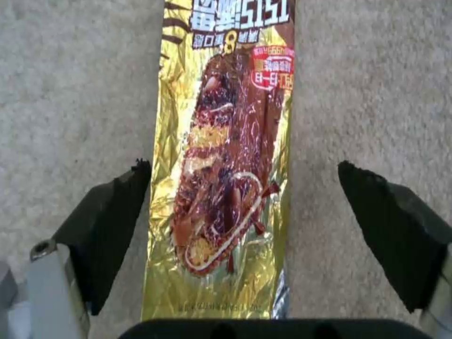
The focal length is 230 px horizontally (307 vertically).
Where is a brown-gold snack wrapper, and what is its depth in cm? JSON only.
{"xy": [219, 208], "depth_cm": 11.2}
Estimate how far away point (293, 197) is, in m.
0.126
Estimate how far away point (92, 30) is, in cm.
12.2
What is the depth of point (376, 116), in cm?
13.5
